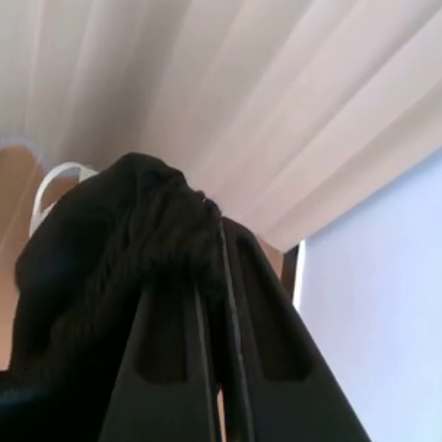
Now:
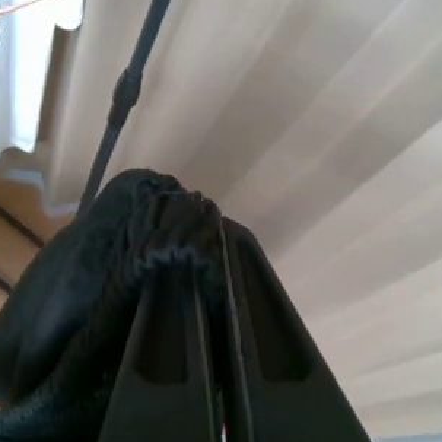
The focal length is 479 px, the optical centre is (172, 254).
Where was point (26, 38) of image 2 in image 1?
out of view
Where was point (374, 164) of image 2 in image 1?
out of view
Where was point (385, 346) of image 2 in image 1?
[287, 140]
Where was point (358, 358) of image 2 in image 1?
[268, 165]
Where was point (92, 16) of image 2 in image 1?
out of view
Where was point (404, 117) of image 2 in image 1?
out of view
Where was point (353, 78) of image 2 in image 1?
out of view
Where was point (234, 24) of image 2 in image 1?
out of view
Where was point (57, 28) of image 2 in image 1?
out of view
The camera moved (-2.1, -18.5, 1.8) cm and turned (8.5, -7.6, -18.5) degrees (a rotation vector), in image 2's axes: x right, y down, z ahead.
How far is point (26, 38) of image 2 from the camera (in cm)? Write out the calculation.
Match in image 1: out of view, so can't triangulate
Estimated depth: about 84.4 cm
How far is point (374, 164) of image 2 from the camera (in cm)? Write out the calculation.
Match in image 1: out of view, so can't triangulate
Estimated depth: about 73.7 cm
